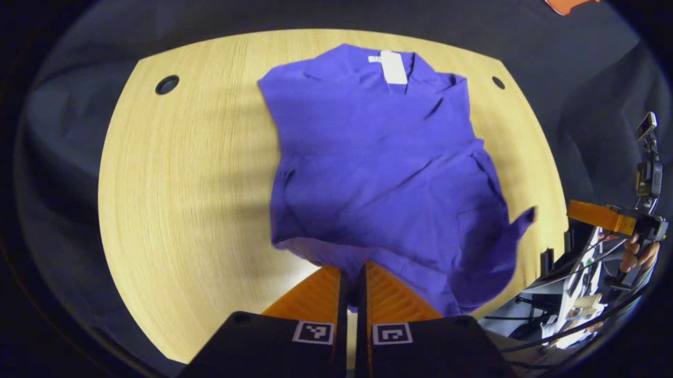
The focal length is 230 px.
- Looking at this photo, what's the depth of pixel column 239, row 70? Use metres. Just the number.
= 0.363
- Which sits closer to the camera, pixel column 408, row 116 or pixel column 490, row 73, in this frame?
= pixel column 408, row 116
- What's the depth of pixel column 197, row 191 in this frame? Use metres. Just the number.
= 0.301
